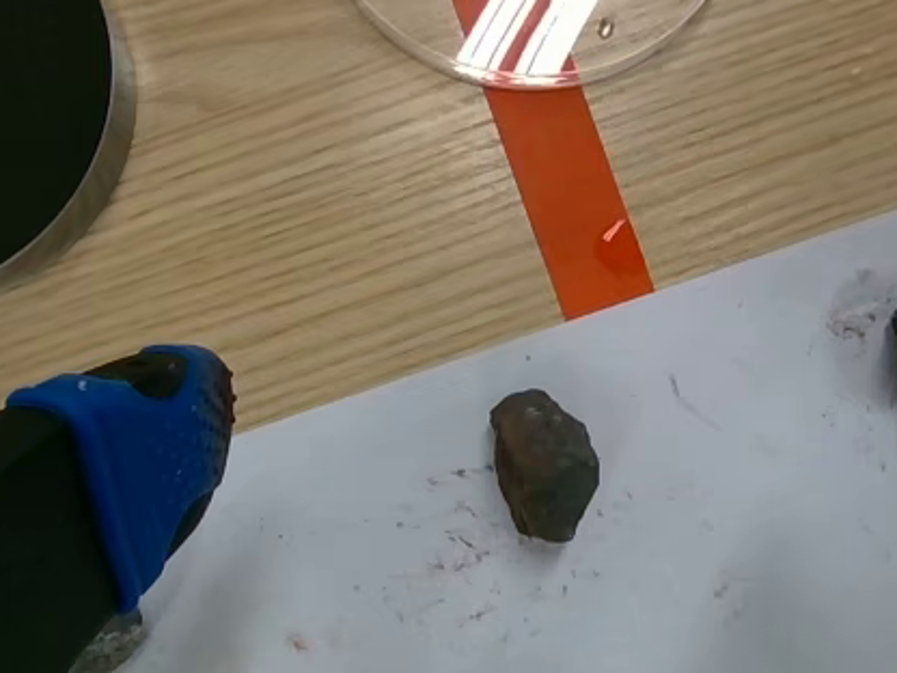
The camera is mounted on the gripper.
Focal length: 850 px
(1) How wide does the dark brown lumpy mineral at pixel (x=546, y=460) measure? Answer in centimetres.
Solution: 2.0 centimetres
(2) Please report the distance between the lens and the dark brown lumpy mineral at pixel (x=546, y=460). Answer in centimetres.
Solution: 15.6 centimetres
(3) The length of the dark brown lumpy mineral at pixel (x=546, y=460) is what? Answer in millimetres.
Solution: 29 millimetres
